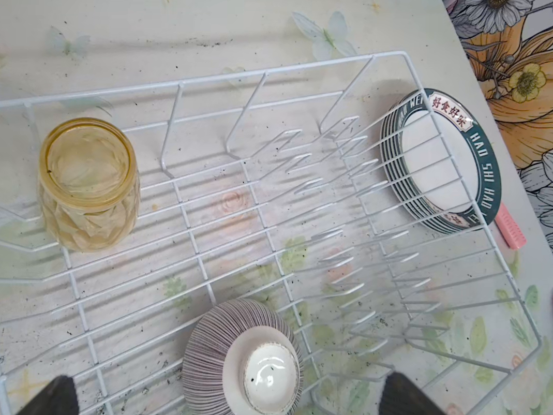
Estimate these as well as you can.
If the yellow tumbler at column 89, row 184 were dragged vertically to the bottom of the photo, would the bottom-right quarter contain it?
no
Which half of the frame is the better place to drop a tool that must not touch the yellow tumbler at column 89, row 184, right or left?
right
